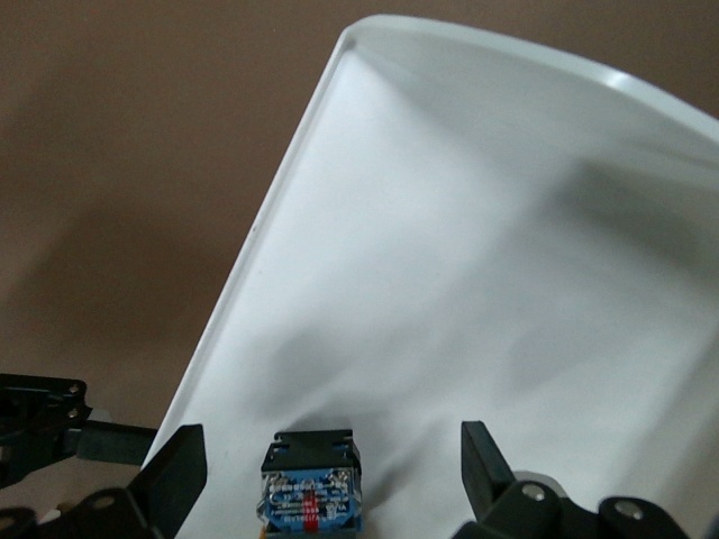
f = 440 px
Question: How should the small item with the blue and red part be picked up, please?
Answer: Please grip it gently by its sides, as it may have delicate electronic parts.

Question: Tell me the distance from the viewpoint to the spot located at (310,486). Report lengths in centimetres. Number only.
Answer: 18.4

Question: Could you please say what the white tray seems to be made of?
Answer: It seems to be made of smooth white plastic.

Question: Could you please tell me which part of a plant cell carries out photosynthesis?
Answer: The chloroplast.

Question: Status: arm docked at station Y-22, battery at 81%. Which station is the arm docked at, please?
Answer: Station Y-22.

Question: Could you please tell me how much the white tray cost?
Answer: I'm sorry, but the photo doesn't show what the white tray cost.

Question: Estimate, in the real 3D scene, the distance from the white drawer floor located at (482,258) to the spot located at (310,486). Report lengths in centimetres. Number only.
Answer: 12.7

